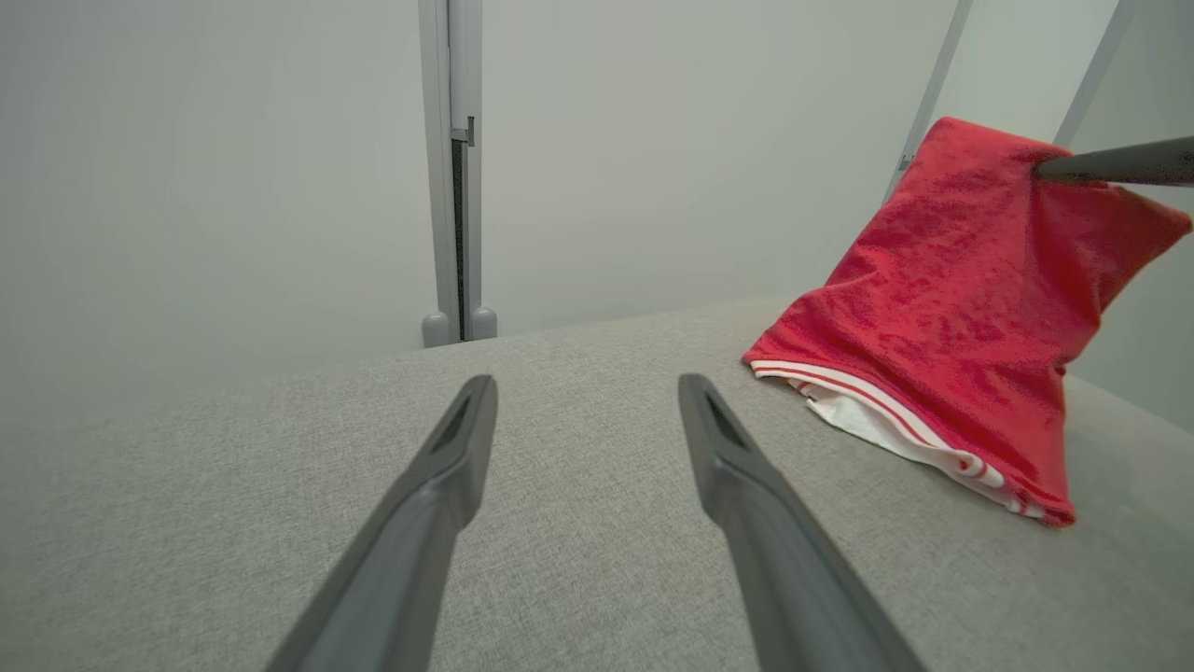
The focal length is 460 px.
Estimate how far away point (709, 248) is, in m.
0.864
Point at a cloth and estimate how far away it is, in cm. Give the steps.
Location: (930, 343)
Edges: (901, 455), (1051, 146)
Size in the image = sqrt((1051 - 901)**2 + (455 - 146)**2) = 343 px
Real size ~ 20.6 cm
Depth = focal length * real size / size in the image = 460 * 20.6 / 343 = 27.6 cm
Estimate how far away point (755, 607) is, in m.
0.065
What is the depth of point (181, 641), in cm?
14.8
